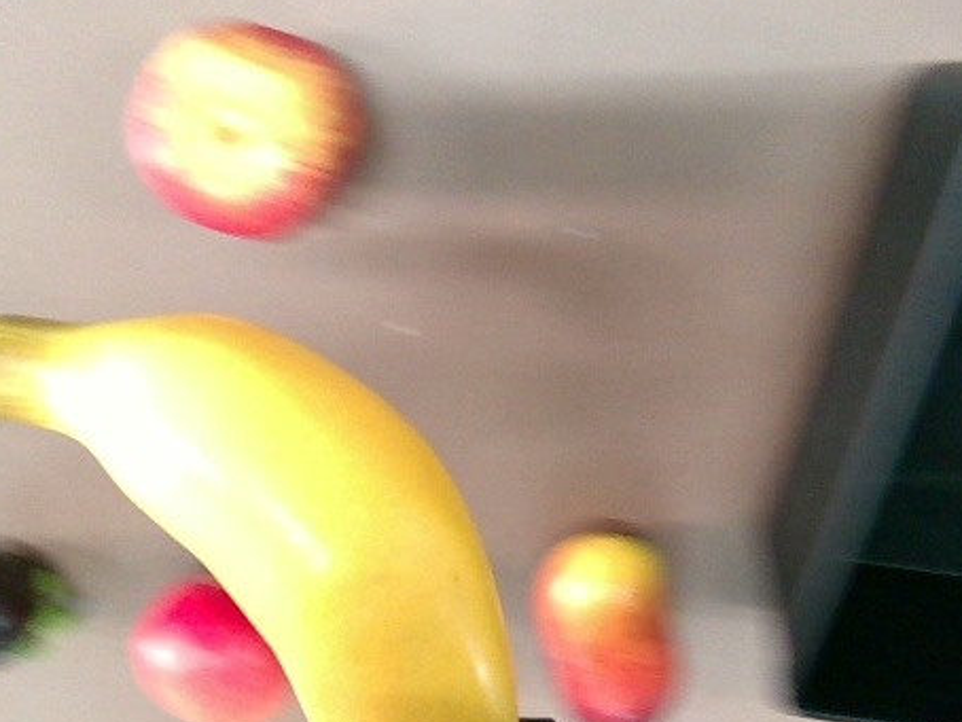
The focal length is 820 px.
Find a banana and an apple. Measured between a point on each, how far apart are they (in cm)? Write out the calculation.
Banana: at (323, 511), depth ~ 11.4 cm
Apple: at (246, 119), depth ~ 26.8 cm
Difference across the image ~ 13.1 cm
Depth difference = 26.8 - 11.4 = 15.4 cm
Straight-line distance = sqrt(difference across the image**2 + depth difference**2) = sqrt(13.1**2 + 15.4**2) = 20.2 cm
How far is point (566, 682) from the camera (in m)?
0.393
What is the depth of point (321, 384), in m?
0.125
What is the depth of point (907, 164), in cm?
27.9
